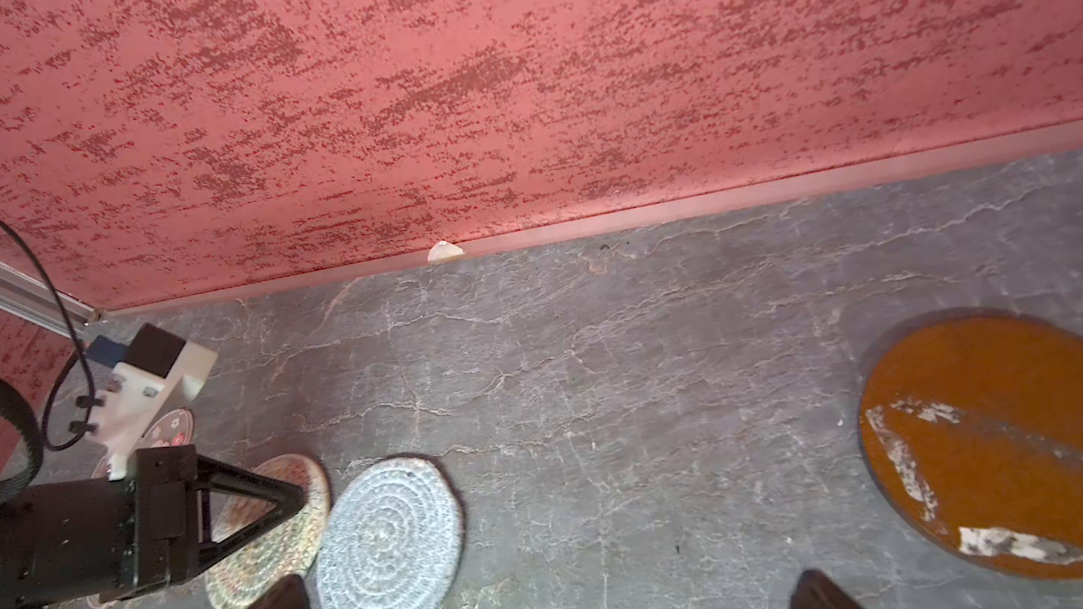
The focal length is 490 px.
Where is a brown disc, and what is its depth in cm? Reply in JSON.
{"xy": [1025, 448], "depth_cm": 21.2}
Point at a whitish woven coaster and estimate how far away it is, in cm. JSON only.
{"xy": [392, 542], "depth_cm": 31.6}
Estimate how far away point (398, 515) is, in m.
0.323
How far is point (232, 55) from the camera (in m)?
0.309
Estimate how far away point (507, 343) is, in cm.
35.8
